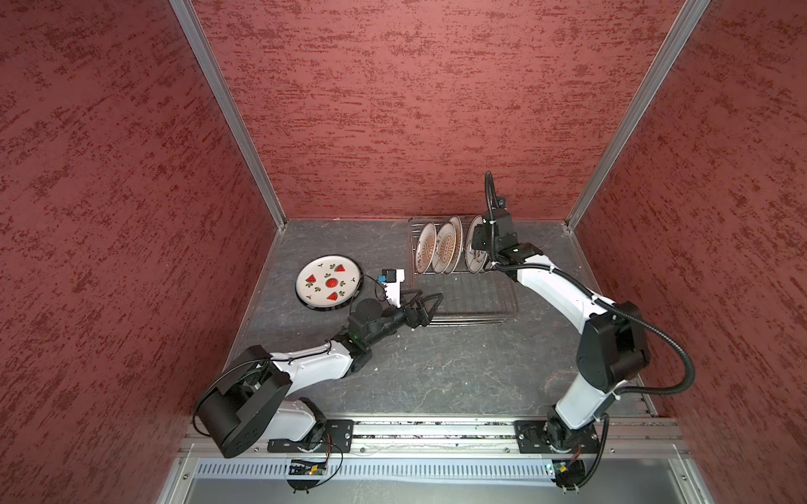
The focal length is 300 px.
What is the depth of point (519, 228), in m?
1.243
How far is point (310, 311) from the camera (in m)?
0.961
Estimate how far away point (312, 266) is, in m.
1.045
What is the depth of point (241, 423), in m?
0.418
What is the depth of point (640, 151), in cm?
92.4
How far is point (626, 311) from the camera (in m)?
0.483
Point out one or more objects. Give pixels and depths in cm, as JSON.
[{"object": "orange sunburst white plate", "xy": [425, 250], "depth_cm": 109.3}]
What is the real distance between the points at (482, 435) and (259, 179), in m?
1.075
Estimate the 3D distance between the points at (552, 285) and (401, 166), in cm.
69.5
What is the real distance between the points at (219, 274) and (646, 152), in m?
1.302
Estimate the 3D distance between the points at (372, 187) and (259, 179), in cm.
40.4
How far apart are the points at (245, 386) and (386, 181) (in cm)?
81.6
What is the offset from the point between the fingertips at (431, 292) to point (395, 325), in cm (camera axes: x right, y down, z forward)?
-8.7, 6.6, -7.7
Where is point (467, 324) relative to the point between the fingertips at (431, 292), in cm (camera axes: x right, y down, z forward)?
12.1, 11.8, 15.2
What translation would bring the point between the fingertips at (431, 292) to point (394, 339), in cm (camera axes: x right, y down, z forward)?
-10.2, 16.0, 13.2
